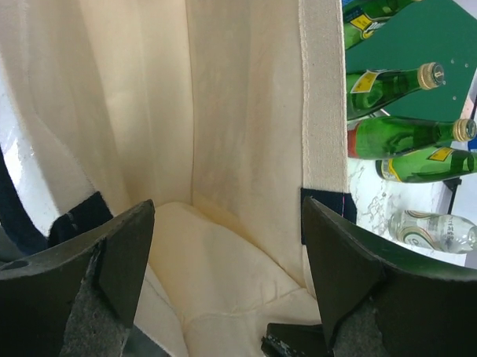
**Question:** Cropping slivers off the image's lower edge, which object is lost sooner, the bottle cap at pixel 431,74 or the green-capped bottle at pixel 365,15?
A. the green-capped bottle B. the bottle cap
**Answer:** B.

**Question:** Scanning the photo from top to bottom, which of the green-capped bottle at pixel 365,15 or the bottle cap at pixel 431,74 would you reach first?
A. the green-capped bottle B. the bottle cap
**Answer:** A.

